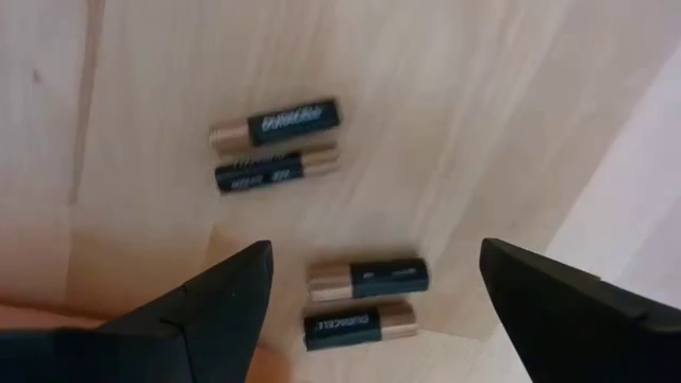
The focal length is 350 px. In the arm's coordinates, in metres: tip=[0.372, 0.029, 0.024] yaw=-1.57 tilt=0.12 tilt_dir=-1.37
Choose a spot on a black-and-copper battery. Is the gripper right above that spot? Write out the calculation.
Black-and-copper battery: pixel (384, 322)
Going straight down, the gripper lands at: (362, 220)
Gap right in the picture: about 0.008 m
Gap up in the picture: about -0.041 m
Picture right, in the arm's axes = (cos(yaw), sin(yaw)) = (cos(-1.57), sin(-1.57)) = (0.001, -1.000)
Picture up, in the arm's axes = (-sin(yaw), cos(yaw)) = (1.000, 0.001)
Move = gap right * picture right + gap up * picture up = 0.008 * (0.001, -1.000) + (-0.041) * (1.000, 0.001) = (-0.041, -0.008) m
Target = tip + move = (0.372, 0.029) + (-0.041, -0.008) = (0.331, 0.021) m
Distance to move = sqrt((-0.041)^2 + (-0.008)^2) = 0.042 m
Lined up (within 0.02 m)? 0.042 >= 0.02, so no
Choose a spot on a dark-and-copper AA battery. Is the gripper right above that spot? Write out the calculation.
Dark-and-copper AA battery: pixel (272, 127)
Going straight down, the gripper lands at: (362, 220)
Gap right in the picture: about -0.031 m
Gap up in the picture: about 0.038 m
Picture right, in the arm's axes = (cos(yaw), sin(yaw)) = (cos(-1.57), sin(-1.57)) = (0.001, -1.000)
Picture up, in the arm's axes = (-sin(yaw), cos(yaw)) = (1.000, 0.001)
Move = gap right * picture right + gap up * picture up = -0.031 * (0.001, -1.000) + 0.038 * (1.000, 0.001) = (0.038, 0.031) m
Target = tip + move = (0.372, 0.029) + (0.038, 0.031) = (0.410, 0.060) m
Distance to move = sqrt(0.038^2 + 0.031^2) = 0.049 m
Lined up (within 0.02 m)? 0.049 >= 0.02, so no
